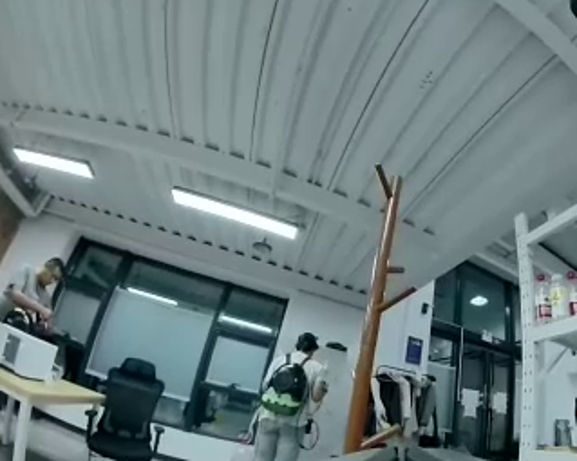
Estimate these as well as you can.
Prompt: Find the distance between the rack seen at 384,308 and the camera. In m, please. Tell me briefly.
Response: It's 0.52 m away.

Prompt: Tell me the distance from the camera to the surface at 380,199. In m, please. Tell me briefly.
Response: Depth: 2.52 m.

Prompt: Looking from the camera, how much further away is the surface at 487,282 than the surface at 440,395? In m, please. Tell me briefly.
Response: Something like 1.58 m.

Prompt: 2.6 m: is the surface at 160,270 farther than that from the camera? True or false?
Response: True.

